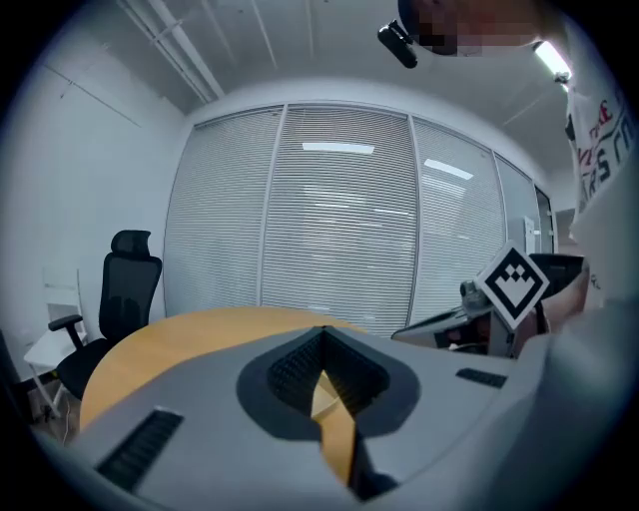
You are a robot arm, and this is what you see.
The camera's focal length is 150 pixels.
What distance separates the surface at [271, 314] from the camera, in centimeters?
roughly 72.1 centimeters
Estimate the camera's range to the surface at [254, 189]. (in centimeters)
roughly 88.4 centimeters
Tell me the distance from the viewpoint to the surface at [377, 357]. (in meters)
roughly 0.063 meters
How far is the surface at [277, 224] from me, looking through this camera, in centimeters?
roughly 88.2 centimeters
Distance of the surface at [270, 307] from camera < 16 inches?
no
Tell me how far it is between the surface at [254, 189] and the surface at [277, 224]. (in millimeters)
roughly 294 millimeters
